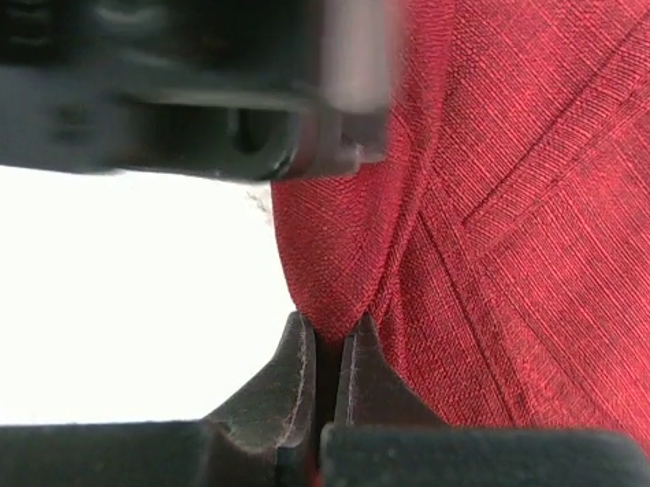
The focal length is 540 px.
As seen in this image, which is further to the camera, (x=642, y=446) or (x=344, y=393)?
(x=642, y=446)

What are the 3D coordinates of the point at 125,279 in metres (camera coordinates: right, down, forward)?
(-0.060, 0.011, 0.165)

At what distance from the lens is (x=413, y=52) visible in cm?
12.8

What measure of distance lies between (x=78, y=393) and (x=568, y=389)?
0.149 metres

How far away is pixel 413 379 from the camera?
0.477 feet

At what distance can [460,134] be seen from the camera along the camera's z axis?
0.138 meters

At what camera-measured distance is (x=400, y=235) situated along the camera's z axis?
5.38 inches

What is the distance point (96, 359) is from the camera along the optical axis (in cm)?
17.1

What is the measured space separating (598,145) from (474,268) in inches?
1.80

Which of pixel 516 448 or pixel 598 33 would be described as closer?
pixel 516 448

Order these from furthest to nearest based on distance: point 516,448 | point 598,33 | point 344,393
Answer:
point 598,33 → point 344,393 → point 516,448

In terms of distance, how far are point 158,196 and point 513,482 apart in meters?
0.145

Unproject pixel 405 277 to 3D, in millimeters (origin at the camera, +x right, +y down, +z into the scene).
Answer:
(22, 9, 144)

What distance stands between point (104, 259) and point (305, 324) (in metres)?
0.072

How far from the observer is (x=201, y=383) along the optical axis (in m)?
0.169

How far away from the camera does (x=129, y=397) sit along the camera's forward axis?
172mm

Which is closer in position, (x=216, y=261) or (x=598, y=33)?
(x=598, y=33)

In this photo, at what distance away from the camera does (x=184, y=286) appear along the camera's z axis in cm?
16.4

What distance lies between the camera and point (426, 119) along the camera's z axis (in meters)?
0.132

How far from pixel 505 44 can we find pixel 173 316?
12.2 cm

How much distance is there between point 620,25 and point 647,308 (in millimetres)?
76

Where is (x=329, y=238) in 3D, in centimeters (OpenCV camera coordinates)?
(0.1, -0.1, 12.6)

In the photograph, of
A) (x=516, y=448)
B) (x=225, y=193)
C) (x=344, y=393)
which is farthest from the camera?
(x=225, y=193)
